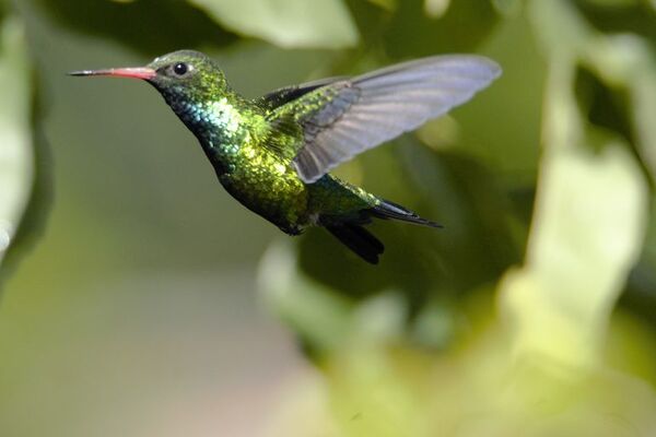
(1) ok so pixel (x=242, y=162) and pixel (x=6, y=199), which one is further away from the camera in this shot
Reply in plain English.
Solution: Comparing how far pixel (x=242, y=162) and pixel (x=6, y=199) are from the camera, the farther is pixel (x=6, y=199).
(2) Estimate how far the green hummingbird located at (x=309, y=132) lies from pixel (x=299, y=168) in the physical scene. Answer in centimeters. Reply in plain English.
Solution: Pixel (x=299, y=168) and the green hummingbird located at (x=309, y=132) are 1.4 centimetres apart.
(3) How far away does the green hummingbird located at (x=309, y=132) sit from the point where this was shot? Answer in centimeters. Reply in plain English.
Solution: In this image, the depth of the green hummingbird located at (x=309, y=132) is roughly 27.3 centimetres.
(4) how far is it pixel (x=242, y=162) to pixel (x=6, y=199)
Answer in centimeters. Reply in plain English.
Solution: The distance separating pixel (x=242, y=162) and pixel (x=6, y=199) is roughly 16.5 centimetres.
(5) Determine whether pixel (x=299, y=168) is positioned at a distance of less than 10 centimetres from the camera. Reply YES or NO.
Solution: NO
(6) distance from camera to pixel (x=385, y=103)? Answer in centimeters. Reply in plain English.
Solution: The estimated depth of pixel (x=385, y=103) from the camera is 28.0 centimetres.
